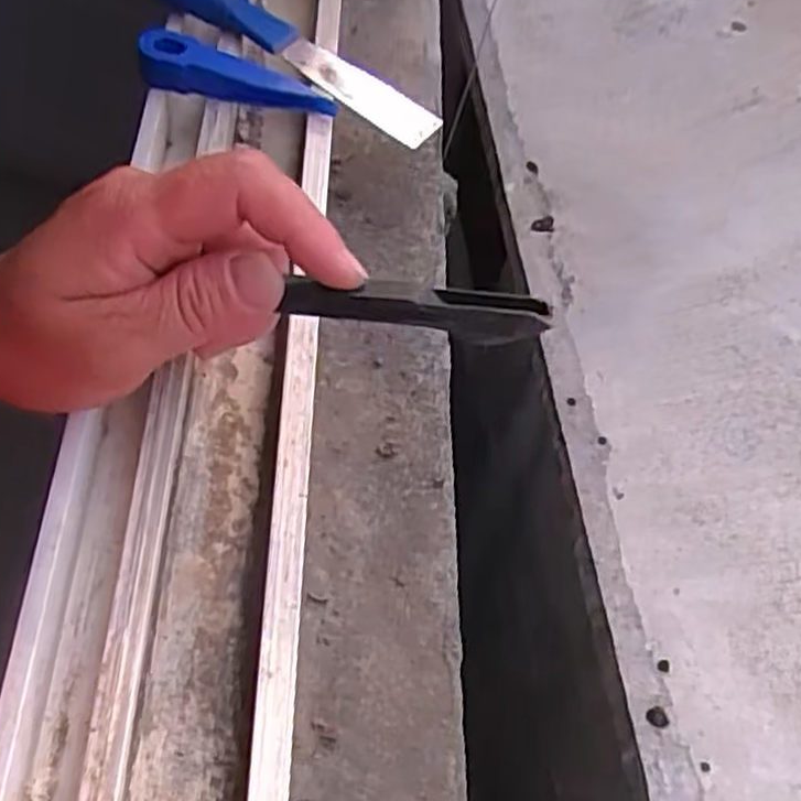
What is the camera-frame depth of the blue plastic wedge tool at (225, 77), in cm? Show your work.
Opposite edges: (138, 56), (338, 106)
Real size across the view ≈ 8.5 cm
Apparent size = √((338 - 138)² + (106 - 56)²) = 206 px
Focal length ≈ 820 px
Depth = focal length × real size / apparent size = 820 × 8.5 / 206 = 33.8 cm
